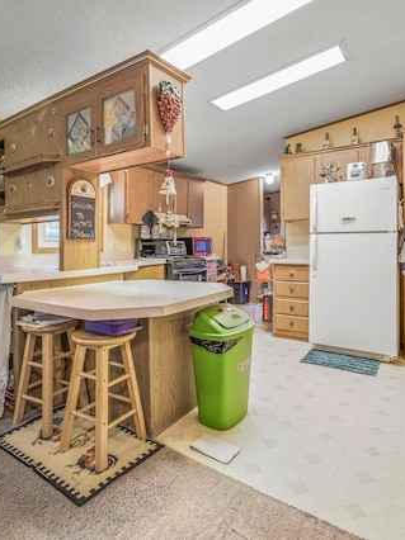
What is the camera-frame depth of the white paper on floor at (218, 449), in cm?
184.8
